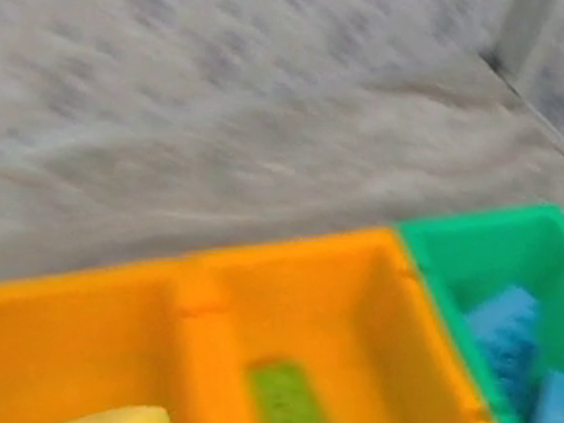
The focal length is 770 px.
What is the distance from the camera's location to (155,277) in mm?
400

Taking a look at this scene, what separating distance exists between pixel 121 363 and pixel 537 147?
394 mm

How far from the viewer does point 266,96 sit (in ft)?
2.073

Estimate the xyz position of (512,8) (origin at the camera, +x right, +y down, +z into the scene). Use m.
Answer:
(0.224, -0.199, 0.717)

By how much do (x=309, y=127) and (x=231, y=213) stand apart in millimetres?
114

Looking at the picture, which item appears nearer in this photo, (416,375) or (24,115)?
(416,375)

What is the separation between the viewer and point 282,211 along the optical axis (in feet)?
1.794

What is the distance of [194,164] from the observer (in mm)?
564

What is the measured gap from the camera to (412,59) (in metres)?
0.709

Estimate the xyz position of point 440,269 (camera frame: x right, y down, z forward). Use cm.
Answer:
(9.9, 3.7, 47.4)

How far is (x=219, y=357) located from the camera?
374mm

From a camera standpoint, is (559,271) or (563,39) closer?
(559,271)

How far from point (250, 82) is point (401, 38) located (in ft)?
0.489

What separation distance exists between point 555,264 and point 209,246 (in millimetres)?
225

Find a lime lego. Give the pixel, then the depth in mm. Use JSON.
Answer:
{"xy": [295, 418], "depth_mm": 433}

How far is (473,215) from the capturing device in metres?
0.463

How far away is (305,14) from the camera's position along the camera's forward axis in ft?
1.969

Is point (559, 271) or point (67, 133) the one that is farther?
point (67, 133)
